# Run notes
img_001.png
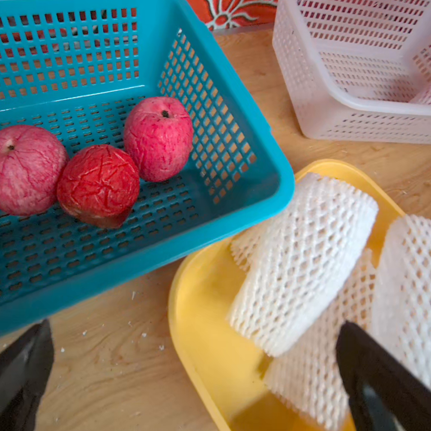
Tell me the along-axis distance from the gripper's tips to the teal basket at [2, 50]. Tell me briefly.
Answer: Estimated 23.1 centimetres.
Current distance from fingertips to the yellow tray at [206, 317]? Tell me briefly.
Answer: Approximately 17.5 centimetres.
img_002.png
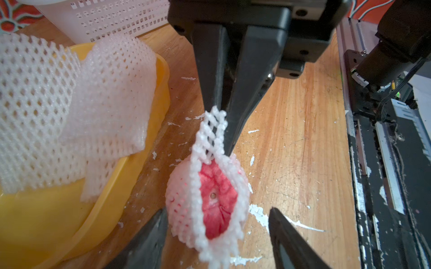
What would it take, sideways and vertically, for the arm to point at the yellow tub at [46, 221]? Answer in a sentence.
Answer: Adjust 20.2 centimetres left and 8.2 centimetres down.
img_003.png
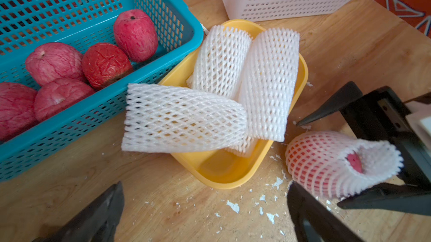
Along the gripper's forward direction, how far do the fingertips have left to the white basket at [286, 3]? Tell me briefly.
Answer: 33.1 centimetres more.
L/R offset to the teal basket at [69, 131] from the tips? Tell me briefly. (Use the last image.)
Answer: Looks like 17.2 centimetres left.
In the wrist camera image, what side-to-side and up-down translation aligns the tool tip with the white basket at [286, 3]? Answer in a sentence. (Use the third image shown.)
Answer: Move 16.9 centimetres right and 9.7 centimetres up.
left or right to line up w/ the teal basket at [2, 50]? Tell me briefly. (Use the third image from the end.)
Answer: Should be left.
